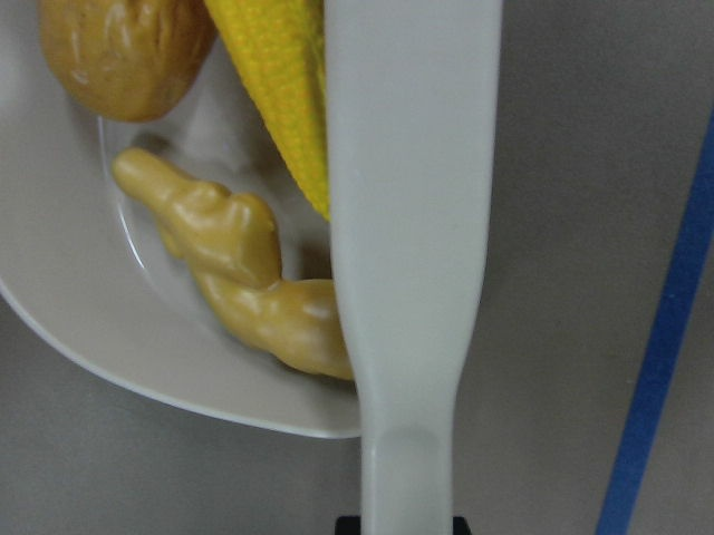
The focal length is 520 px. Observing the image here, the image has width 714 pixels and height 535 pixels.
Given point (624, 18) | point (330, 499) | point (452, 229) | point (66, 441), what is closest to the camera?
point (452, 229)

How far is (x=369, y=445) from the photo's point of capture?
0.12 metres

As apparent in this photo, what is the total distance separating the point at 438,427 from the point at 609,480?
0.11 meters

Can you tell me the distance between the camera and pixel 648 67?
169 mm

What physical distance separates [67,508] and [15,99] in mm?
204

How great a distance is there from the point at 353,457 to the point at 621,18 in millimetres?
191

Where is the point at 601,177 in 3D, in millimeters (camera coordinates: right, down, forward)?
(83, -30, 177)

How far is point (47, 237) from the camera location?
0.661 feet

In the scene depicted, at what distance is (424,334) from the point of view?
110 millimetres

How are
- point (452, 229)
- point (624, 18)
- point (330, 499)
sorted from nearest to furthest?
point (452, 229)
point (624, 18)
point (330, 499)

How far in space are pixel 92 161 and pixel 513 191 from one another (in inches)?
6.88

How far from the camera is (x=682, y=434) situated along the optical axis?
0.18 meters

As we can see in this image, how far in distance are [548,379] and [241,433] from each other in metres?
0.13

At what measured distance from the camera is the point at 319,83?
133 mm

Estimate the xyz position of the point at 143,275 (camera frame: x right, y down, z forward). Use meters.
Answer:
(-0.094, 0.004, 0.226)

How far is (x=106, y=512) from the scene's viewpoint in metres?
0.26

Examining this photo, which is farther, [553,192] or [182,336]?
[182,336]

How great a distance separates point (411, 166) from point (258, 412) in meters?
0.12

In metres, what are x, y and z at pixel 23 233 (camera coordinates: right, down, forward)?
(-0.126, -0.012, 0.194)

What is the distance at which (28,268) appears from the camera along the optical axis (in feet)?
0.63

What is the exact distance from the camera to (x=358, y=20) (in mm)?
97

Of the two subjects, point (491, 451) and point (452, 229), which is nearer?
point (452, 229)

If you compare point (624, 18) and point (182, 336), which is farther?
point (182, 336)
